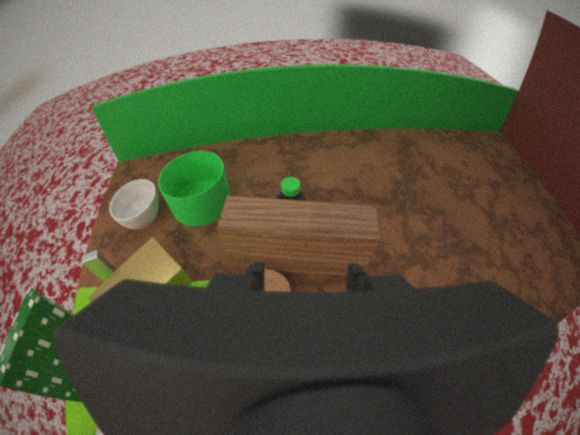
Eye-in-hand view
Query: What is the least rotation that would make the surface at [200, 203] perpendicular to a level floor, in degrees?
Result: 0°.
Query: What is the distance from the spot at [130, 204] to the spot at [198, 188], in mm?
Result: 173mm.
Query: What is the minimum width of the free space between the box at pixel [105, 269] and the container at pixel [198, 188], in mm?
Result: 163mm.
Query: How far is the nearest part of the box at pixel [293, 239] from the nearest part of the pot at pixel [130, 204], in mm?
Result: 191mm.
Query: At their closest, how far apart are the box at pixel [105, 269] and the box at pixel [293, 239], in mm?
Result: 229mm.
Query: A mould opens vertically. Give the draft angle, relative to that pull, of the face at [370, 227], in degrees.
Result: 90°.
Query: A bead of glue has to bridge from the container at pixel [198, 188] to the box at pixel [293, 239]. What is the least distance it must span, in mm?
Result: 71mm.
